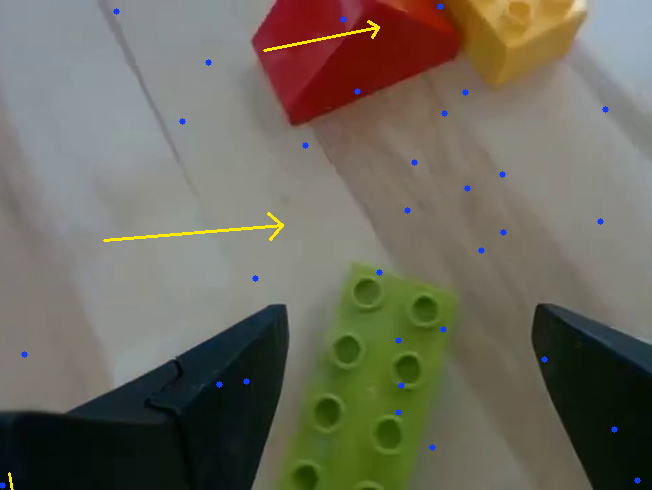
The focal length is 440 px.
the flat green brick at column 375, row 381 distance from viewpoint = 113 millimeters.
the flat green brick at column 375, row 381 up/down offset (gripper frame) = Down by 16 millimeters.
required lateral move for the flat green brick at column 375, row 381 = Left.
